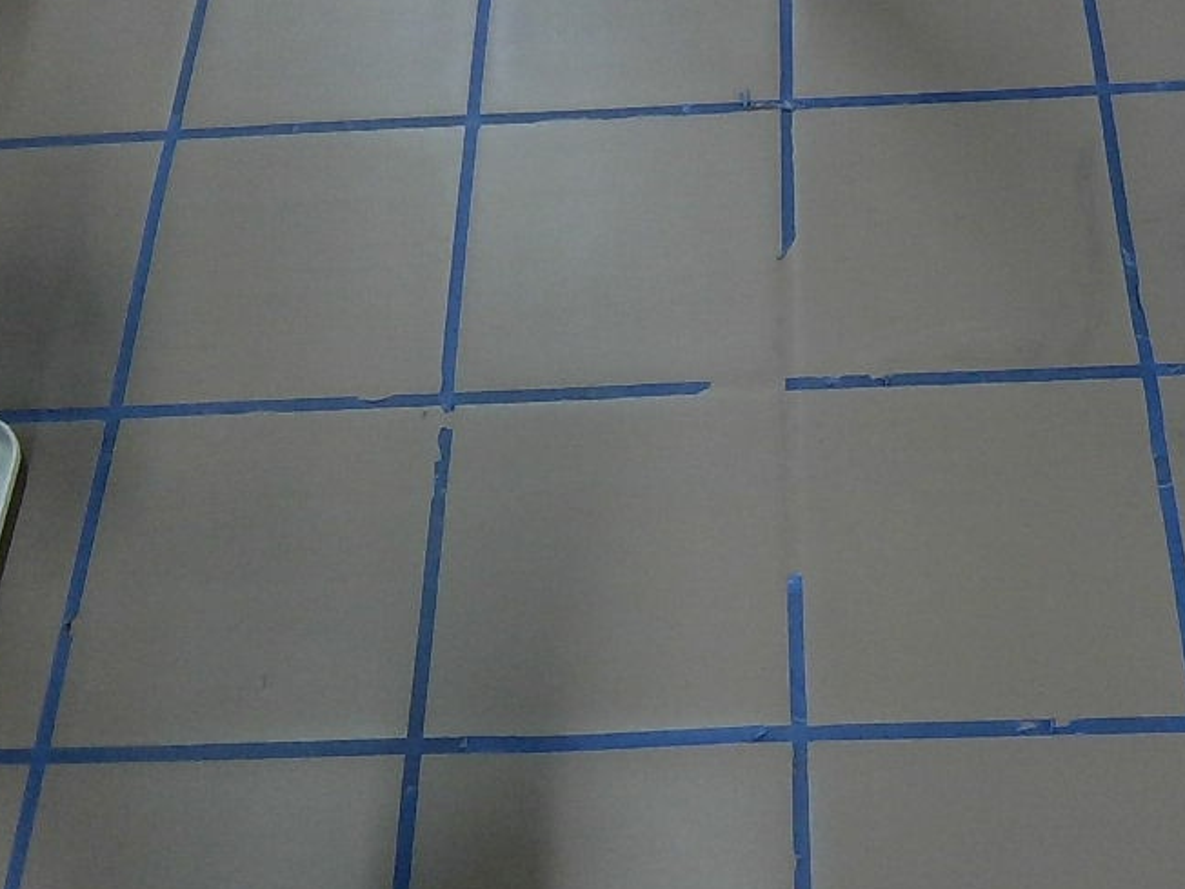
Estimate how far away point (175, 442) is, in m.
0.894
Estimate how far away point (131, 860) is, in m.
0.774
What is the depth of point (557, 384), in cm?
89.8
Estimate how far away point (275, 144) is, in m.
0.994
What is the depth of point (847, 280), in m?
0.913
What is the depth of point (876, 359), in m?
0.889
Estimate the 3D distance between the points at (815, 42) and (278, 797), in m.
0.666
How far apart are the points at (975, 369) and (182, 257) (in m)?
0.592
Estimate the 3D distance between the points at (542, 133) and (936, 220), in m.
0.312
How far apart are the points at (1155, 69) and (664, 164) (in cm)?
38.5
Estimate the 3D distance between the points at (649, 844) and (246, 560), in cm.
33.5
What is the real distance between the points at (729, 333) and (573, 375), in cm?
11.5
